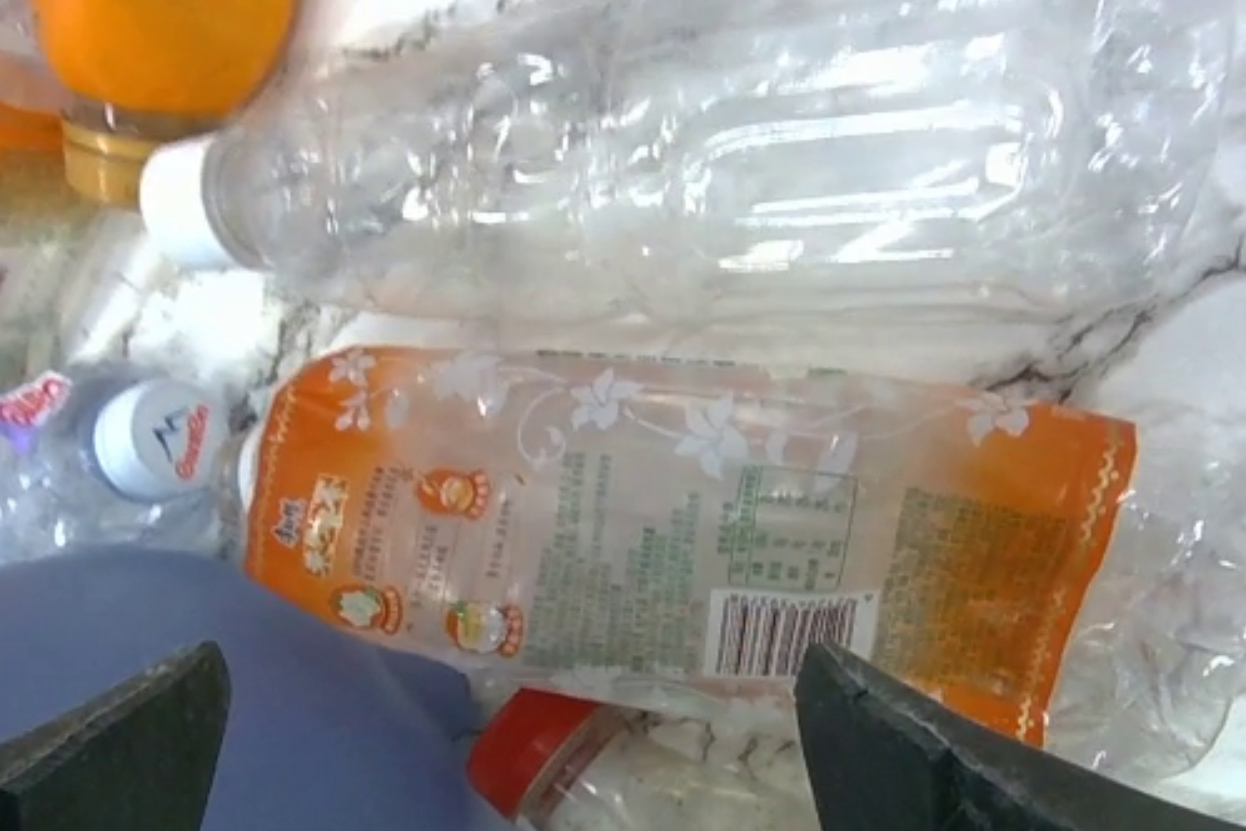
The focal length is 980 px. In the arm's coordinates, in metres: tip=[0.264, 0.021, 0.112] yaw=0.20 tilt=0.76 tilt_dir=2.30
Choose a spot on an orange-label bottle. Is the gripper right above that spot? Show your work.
Orange-label bottle: pixel (739, 546)
Where the gripper would land: (627, 584)
Offset right in the image ≈ 0.021 m
Offset up in the image ≈ 0.008 m
Image right, in the arm's axes = (cos(yaw), sin(yaw)) = (cos(0.20), sin(0.20)) = (0.980, 0.199)
Image up, in the arm's axes = (-sin(yaw), cos(yaw)) = (-0.199, 0.980)
Move = offset right · image right + offset up · image up = 0.021 · (0.980, 0.199) + 0.008 · (-0.199, 0.980) = (0.019, 0.012) m
Target = tip + move = (0.264, 0.021) + (0.019, 0.012) = (0.283, 0.033) m
Length of the move = √(0.019² + 0.012²) = 0.022 m
Lined up (within 0.02 m)? 0.022 ≥ 0.02, so no
